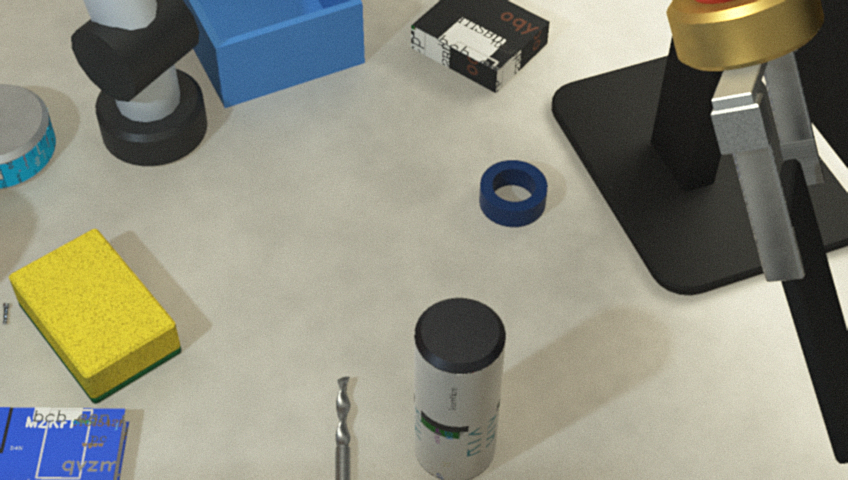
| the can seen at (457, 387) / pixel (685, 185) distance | 312 millimetres |
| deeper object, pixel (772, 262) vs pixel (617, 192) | pixel (617, 192) |
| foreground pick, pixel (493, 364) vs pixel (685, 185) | pixel (493, 364) |
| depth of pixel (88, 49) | 963 millimetres |
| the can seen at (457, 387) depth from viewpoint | 777 millimetres |
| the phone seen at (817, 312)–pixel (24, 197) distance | 599 millimetres |
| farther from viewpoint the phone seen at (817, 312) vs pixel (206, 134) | pixel (206, 134) |
